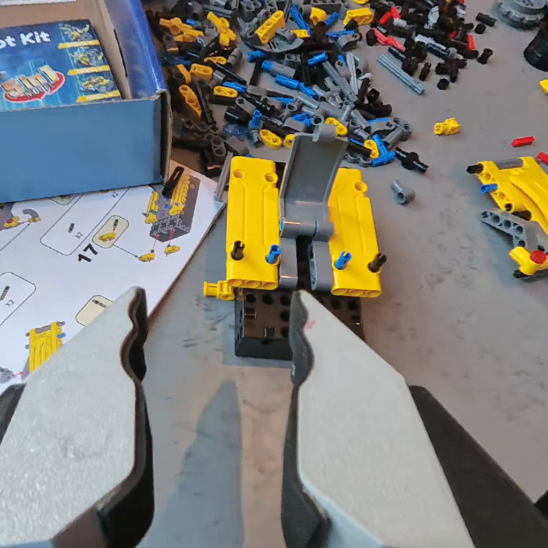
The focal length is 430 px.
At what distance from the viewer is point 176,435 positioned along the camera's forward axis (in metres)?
0.179

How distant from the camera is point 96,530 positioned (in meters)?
0.058

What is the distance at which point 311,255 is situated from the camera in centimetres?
20.9

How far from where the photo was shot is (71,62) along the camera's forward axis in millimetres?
274

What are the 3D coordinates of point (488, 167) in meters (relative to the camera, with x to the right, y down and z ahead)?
(0.128, -0.061, 0.297)

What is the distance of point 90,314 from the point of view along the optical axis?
192 millimetres

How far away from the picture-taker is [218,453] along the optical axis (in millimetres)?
179

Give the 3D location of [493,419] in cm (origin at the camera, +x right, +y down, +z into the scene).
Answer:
(10.6, 7.4, 22.0)

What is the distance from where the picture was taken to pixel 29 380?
85 mm

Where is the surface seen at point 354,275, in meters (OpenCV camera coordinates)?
(0.035, 0.003, 0.206)

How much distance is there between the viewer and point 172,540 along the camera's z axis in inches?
6.15

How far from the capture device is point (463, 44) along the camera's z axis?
383 mm
